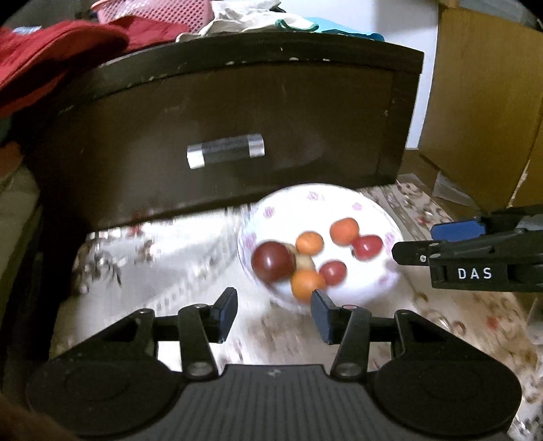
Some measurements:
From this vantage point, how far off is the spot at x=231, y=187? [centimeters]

approx. 32.5 cm

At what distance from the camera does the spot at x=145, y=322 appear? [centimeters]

approx. 8.1 cm

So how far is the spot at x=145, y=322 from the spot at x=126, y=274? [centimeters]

approx. 23.1 cm

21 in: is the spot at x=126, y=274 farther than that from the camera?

nope

